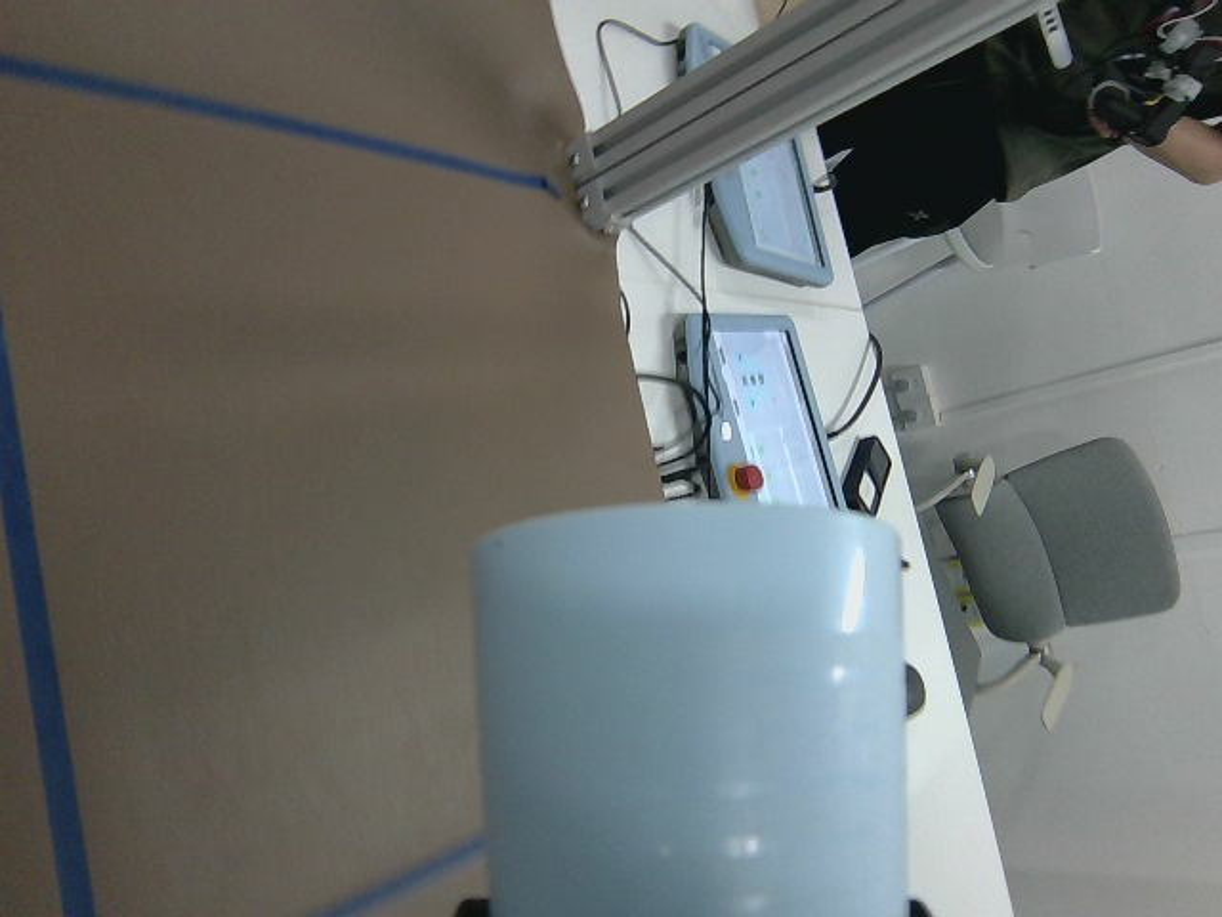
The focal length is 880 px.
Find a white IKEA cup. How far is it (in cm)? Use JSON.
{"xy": [694, 663], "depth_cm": 9.3}
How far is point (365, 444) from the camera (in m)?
0.46
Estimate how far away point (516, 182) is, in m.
0.59
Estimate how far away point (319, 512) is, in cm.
42.9
